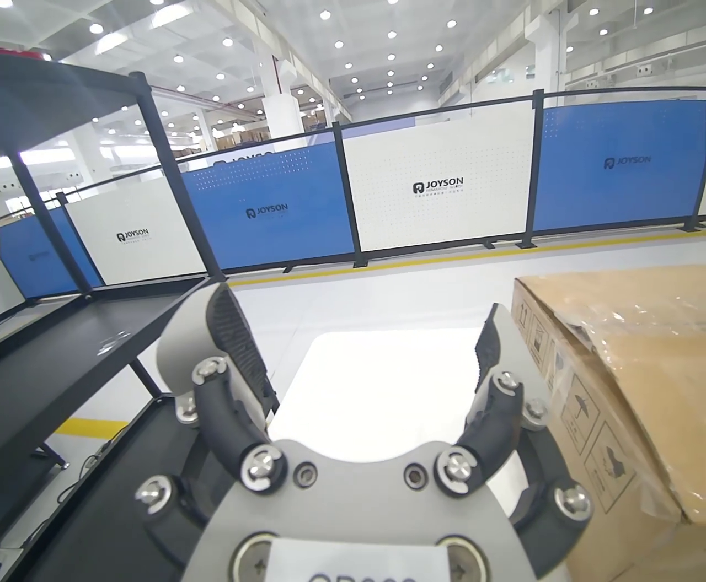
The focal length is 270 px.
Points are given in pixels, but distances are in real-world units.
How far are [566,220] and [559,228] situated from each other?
0.084 metres

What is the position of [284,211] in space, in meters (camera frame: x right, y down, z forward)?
(-0.660, -0.699, 2.274)

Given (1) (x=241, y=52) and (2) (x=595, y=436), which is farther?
(1) (x=241, y=52)

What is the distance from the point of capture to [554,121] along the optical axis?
1.803 m

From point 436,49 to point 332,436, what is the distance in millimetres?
6878

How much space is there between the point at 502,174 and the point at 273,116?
153.56 inches

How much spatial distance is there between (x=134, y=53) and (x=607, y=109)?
256.74 inches

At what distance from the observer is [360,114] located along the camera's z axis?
18.538 feet

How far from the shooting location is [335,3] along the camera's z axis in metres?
3.812

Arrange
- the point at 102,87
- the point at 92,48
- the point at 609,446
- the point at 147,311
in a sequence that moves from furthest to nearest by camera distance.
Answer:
the point at 92,48, the point at 147,311, the point at 102,87, the point at 609,446

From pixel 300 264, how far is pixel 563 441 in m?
2.480

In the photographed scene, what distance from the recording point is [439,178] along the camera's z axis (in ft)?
6.803

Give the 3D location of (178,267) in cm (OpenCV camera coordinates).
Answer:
(-182.7, -24.6, 257.7)

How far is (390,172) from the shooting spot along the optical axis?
207.7cm

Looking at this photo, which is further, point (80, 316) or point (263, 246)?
point (263, 246)

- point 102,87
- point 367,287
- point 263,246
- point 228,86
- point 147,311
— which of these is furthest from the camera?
point 228,86

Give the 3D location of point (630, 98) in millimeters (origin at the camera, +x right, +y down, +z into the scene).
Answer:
(1986, -1428, 1681)

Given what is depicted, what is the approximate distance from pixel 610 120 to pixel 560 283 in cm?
252.4

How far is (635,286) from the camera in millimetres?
233

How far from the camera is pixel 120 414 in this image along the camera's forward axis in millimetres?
1193

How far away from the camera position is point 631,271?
0.259 metres

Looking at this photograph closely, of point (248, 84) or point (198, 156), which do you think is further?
point (248, 84)

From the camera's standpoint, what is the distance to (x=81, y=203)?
7.690 ft
